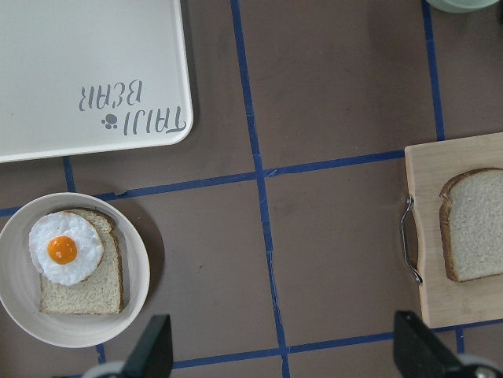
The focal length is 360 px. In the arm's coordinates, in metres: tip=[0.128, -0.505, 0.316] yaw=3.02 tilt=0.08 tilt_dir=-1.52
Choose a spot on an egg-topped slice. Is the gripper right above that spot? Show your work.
Egg-topped slice: at (65, 242)
Spot straight below the gripper: (266, 229)
Offset right in the image ~ -0.248 m
Offset up in the image ~ -0.008 m
Image right, in the arm's axes = (cos(yaw), sin(yaw)) = (cos(3.02), sin(3.02)) = (-0.993, 0.121)
Image up, in the arm's axes = (-sin(yaw), cos(yaw)) = (-0.121, -0.993)
Move = offset right * image right + offset up * image up = -0.248 * (-0.993, 0.121) + (-0.008) * (-0.121, -0.993) = (0.247, -0.022) m
New position = tip + move = (0.128, -0.505) + (0.247, -0.022) = (0.375, -0.527) m
Length of the move = sqrt(0.247**2 + (-0.022)**2) = 0.248 m
Lined up (within 0.02 m)? 0.248 >= 0.02, so no
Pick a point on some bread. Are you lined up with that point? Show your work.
Bread: at (472, 194)
Spot straight below the gripper: (266, 229)
Offset right in the image ~ 0.254 m
Offset up in the image ~ 0.040 m
Image right, in the arm's axes = (cos(yaw), sin(yaw)) = (cos(3.02), sin(3.02)) = (-0.993, 0.121)
Image up, in the arm's axes = (-sin(yaw), cos(yaw)) = (-0.121, -0.993)
Move = offset right * image right + offset up * image up = 0.254 * (-0.993, 0.121) + 0.040 * (-0.121, -0.993) = (-0.257, -0.009) m
New position = tip + move = (0.128, -0.505) + (-0.257, -0.009) = (-0.129, -0.514) m
Length of the move = sqrt((-0.257)**2 + (-0.009)**2) = 0.257 m
Lined up (within 0.02 m)? 0.257 >= 0.02, so no
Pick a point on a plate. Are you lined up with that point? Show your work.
Plate: at (68, 331)
Spot straight below the gripper: (266, 229)
Offset right in the image ~ -0.261 m
Offset up in the image ~ -0.129 m
Image right, in the arm's axes = (cos(yaw), sin(yaw)) = (cos(3.02), sin(3.02)) = (-0.993, 0.121)
Image up, in the arm's axes = (-sin(yaw), cos(yaw)) = (-0.121, -0.993)
Move = offset right * image right + offset up * image up = -0.261 * (-0.993, 0.121) + (-0.129) * (-0.121, -0.993) = (0.275, 0.097) m
New position = tip + move = (0.128, -0.505) + (0.275, 0.097) = (0.403, -0.408) m
Length of the move = sqrt(0.275**2 + 0.097**2) = 0.292 m
Lined up (within 0.02 m)? 0.292 >= 0.02, so no
